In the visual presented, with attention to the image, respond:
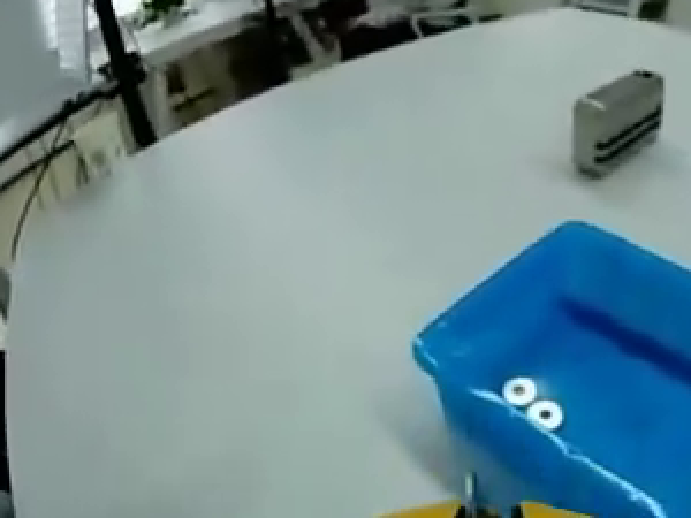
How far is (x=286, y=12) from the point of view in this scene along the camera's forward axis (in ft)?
6.279

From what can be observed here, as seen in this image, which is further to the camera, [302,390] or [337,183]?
[337,183]

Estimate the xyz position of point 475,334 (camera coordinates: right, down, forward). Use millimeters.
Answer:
(60, 36, 219)

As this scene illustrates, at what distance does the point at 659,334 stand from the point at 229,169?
0.449m

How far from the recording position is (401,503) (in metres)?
0.196

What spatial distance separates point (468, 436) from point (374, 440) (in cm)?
4.6

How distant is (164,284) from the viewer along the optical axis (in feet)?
1.243

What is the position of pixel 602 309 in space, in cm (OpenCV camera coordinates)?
(13.7, 2.8, 23.6)

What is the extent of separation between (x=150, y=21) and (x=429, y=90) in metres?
2.783

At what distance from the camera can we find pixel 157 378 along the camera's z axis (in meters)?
0.297

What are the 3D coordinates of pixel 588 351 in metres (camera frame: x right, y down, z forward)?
(0.126, 0.049, 0.230)

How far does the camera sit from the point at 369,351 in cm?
27.2

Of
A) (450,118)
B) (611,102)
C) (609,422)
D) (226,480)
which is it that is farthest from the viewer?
(450,118)

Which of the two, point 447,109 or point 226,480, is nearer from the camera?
point 226,480

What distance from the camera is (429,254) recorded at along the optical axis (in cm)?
32.7

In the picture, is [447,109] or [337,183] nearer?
[337,183]

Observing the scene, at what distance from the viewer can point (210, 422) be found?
0.854 feet

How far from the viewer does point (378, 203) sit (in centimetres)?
39.2

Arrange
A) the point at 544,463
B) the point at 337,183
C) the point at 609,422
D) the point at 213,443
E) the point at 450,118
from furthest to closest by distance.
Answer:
1. the point at 450,118
2. the point at 337,183
3. the point at 213,443
4. the point at 609,422
5. the point at 544,463

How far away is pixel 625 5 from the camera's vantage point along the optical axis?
6.902ft

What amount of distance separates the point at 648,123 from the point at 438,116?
0.228 m

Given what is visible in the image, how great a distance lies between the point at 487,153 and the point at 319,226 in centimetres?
16.8

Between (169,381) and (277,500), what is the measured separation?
0.118 metres
